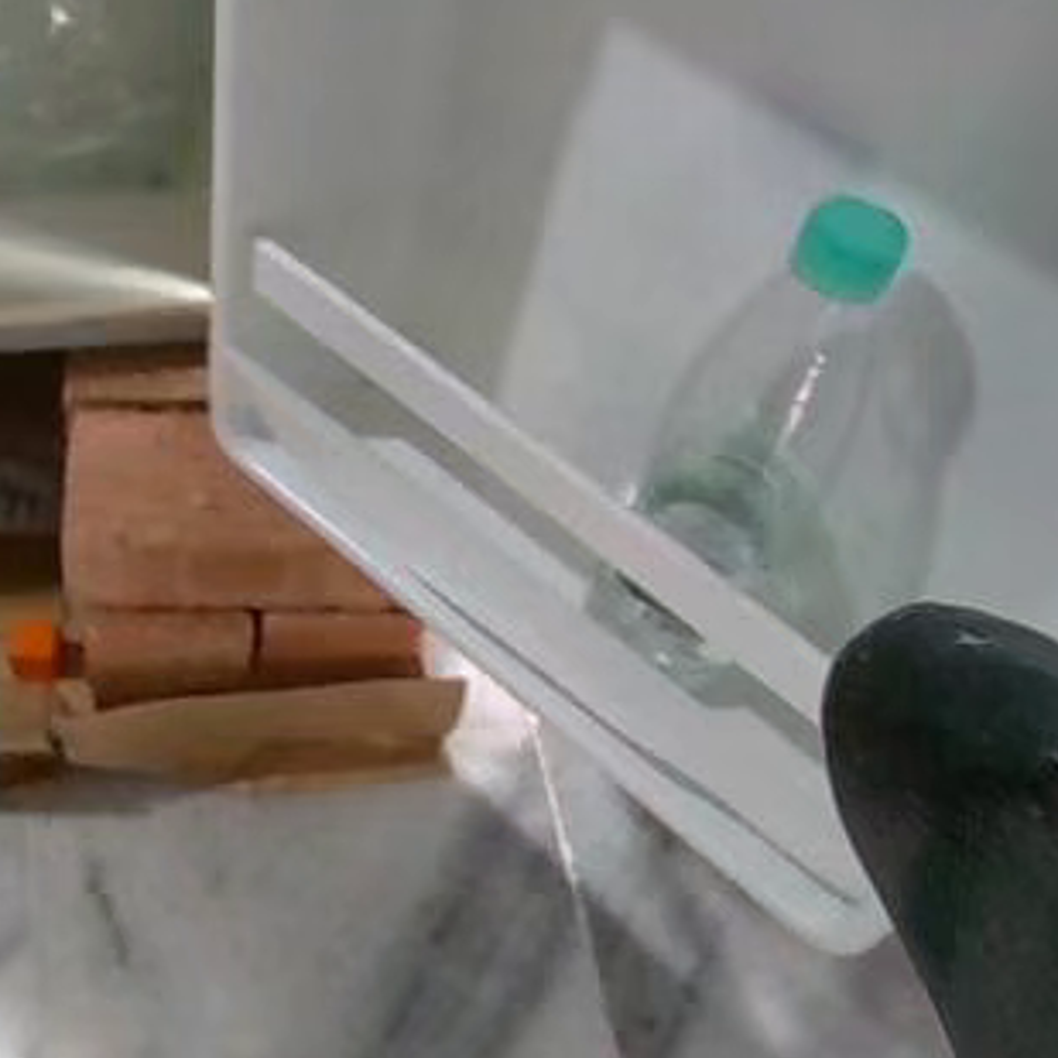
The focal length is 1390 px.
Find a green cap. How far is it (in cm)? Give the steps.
Position in the image: (854, 244)
Endpoints: (801, 226), (896, 273)
Span in the image = √((896 − 801)² + (273 − 226)²) = 106 px
Physical span ≈ 2.9 cm
Depth = focal length × physical span ÷ span in the image = 1390 × 2.9 ÷ 106 = 38.0 cm
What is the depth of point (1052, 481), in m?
0.390
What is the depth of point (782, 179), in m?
0.414
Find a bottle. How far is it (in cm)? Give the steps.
Position in the image: (799, 450)
Endpoints: (722, 330), (936, 490)
Span in the image = √((936 − 722)² + (490 − 330)²) = 267 px
Physical span ≈ 8.3 cm
Depth = focal length × physical span ÷ span in the image = 1390 × 8.3 ÷ 267 = 43.2 cm
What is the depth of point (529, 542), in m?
0.538
